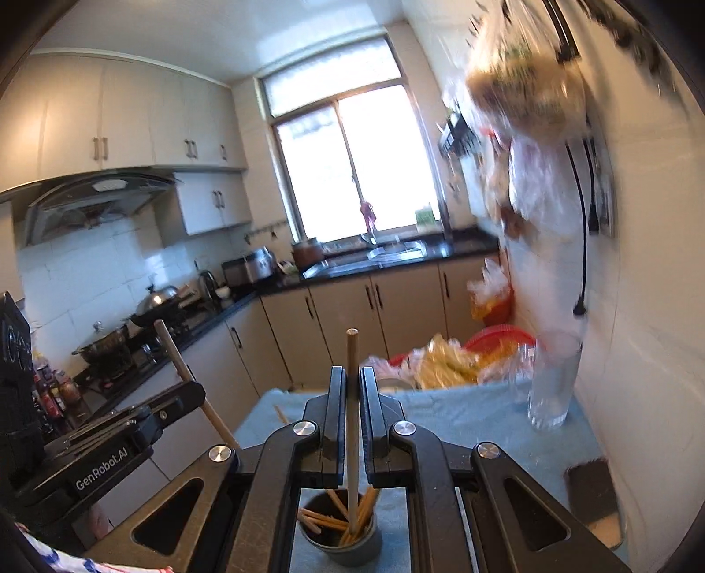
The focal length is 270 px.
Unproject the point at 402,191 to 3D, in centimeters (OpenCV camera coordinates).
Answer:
(39.7, -81.5, 180.9)

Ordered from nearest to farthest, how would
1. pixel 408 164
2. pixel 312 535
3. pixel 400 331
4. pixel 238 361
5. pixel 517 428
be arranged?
pixel 312 535, pixel 517 428, pixel 238 361, pixel 400 331, pixel 408 164

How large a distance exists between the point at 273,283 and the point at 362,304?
0.645 metres

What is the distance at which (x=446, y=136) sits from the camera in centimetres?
115.2

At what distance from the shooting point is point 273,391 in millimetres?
658

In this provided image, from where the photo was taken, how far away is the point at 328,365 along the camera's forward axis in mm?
1733

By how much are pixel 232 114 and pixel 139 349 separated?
1895 millimetres

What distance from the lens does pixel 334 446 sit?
0.237ft

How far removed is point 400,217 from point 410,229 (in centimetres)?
11.3

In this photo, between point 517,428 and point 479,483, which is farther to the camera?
point 517,428

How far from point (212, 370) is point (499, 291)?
138.7 cm

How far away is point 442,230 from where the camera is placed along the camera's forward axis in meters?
1.710

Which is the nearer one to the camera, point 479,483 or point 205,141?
point 479,483

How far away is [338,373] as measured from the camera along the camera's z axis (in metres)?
0.114

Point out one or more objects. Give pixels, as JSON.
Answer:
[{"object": "clear glass", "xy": [551, 388]}]

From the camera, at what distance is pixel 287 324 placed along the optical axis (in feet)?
5.518

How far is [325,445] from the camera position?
2.87 inches

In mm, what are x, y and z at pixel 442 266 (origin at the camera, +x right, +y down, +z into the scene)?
(481, -193, 1311)
